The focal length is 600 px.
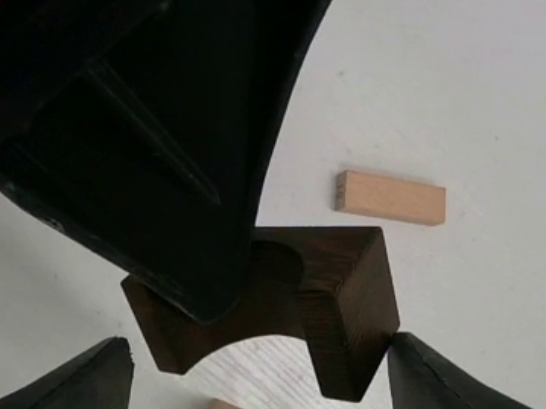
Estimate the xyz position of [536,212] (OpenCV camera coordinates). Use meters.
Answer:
(0.195, 0.006, 0.445)

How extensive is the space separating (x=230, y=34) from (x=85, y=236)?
46mm

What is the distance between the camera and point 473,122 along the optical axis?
0.441 m

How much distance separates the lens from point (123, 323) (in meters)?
0.332

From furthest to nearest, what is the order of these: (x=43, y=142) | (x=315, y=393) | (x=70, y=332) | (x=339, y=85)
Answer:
(x=339, y=85)
(x=315, y=393)
(x=70, y=332)
(x=43, y=142)

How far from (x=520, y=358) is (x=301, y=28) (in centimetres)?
37.5

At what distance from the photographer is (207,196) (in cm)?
12.7

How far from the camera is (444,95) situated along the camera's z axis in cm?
43.6

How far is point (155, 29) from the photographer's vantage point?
10.8cm

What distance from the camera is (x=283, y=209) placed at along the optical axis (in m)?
0.378

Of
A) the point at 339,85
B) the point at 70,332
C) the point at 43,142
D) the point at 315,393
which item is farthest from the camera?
the point at 339,85

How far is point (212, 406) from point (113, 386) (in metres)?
0.219

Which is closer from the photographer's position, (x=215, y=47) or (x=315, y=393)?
(x=215, y=47)

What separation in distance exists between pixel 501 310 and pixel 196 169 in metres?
0.353

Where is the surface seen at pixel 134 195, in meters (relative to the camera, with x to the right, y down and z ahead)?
(-0.026, -0.002, 0.116)

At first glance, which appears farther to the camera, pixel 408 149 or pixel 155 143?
pixel 408 149

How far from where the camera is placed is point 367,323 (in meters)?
0.134

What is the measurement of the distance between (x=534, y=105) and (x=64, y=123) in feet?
1.424

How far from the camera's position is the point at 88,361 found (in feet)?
0.395

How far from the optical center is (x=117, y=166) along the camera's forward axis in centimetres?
11.2

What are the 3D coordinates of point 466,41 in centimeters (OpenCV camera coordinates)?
(14.2, -11.8, 45.3)

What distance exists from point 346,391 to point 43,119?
0.272 feet

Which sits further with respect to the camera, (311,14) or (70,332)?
(70,332)
